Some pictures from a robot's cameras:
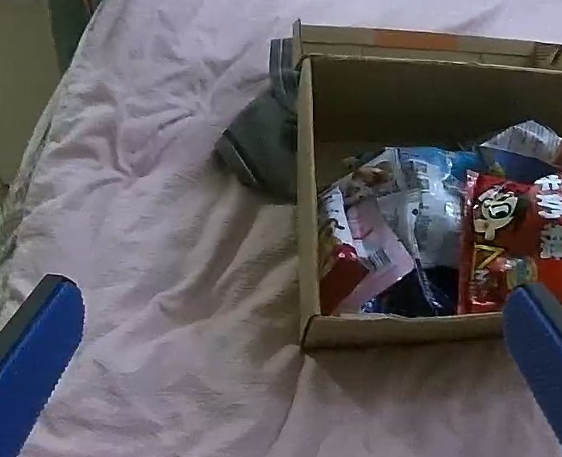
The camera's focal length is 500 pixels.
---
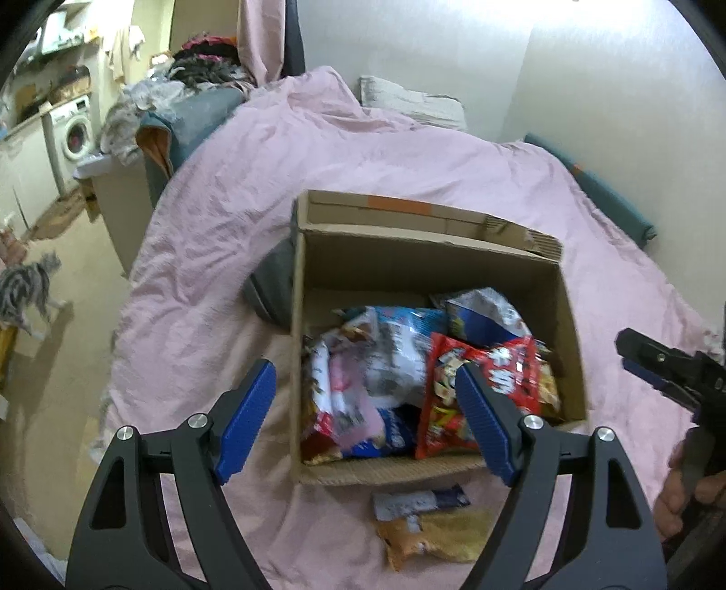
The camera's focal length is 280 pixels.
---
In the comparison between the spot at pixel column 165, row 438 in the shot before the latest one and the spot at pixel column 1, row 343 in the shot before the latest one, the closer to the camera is the spot at pixel column 1, row 343 in the shot before the latest one.
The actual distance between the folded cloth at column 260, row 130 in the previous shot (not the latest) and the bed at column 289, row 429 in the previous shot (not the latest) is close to 26.1 centimeters.
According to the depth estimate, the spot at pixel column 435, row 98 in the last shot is 127.4 centimeters from the camera.
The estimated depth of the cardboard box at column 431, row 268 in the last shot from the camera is 26.4 centimeters.
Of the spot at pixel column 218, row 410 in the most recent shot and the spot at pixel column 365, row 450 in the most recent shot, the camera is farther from the spot at pixel column 365, row 450 in the most recent shot.
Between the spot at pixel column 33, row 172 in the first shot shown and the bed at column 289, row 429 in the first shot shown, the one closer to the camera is the bed at column 289, row 429 in the first shot shown.
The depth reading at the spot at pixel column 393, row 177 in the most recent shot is 63.5 centimeters.
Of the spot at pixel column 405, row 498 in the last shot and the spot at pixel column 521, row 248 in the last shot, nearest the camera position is the spot at pixel column 405, row 498 in the last shot.
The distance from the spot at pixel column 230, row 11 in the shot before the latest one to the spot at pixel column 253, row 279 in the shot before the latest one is 40.0 centimeters.
